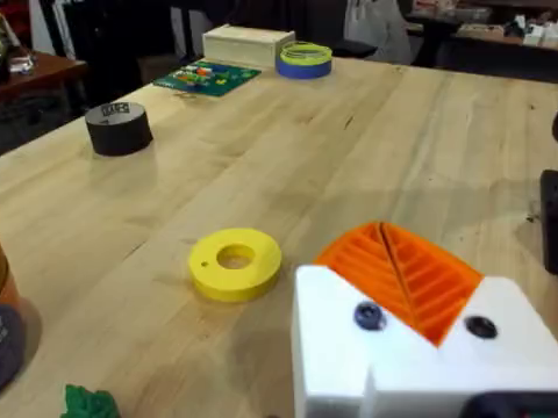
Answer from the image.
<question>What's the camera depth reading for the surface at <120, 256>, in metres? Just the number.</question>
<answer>0.435</answer>
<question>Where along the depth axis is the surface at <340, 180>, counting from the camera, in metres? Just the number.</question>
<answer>0.549</answer>
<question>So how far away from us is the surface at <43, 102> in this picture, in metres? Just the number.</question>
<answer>3.372</answer>
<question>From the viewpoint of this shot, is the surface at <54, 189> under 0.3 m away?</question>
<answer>no</answer>
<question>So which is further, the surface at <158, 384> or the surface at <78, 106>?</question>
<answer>surface at <78, 106></answer>
